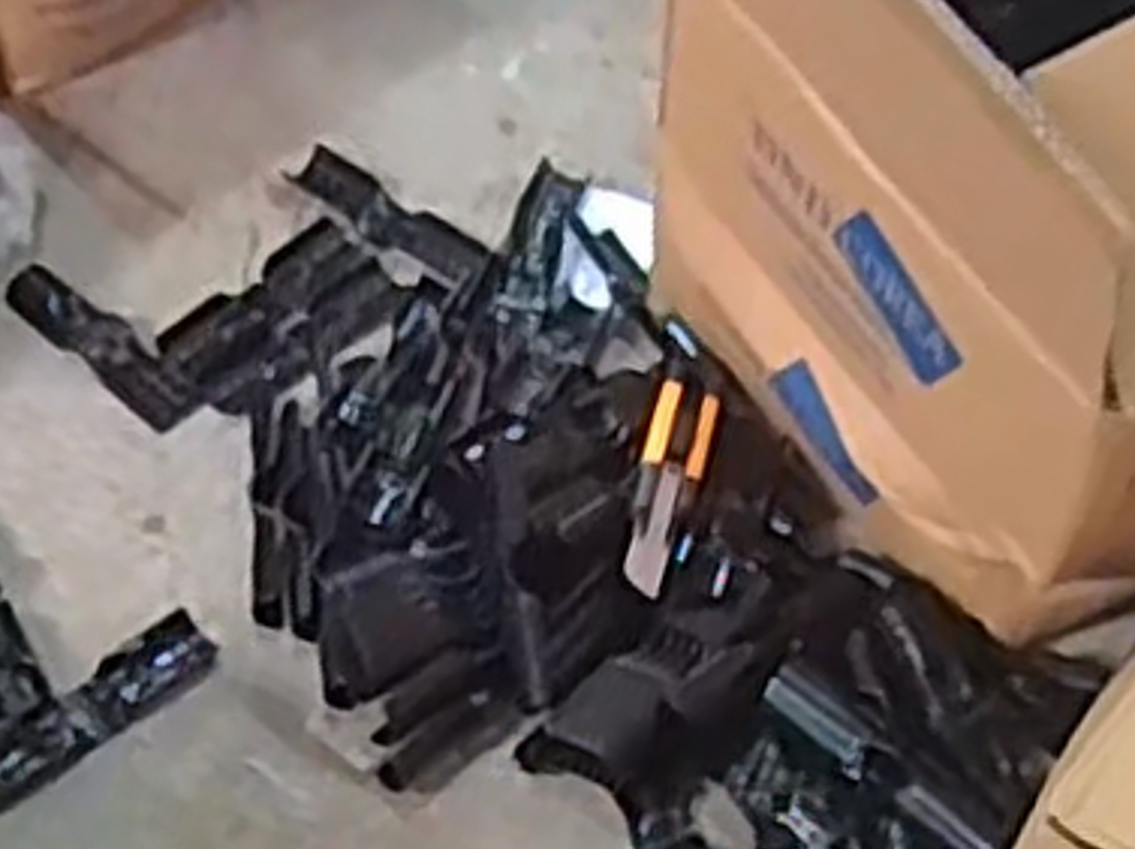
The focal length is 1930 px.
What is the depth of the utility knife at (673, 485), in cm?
97.4
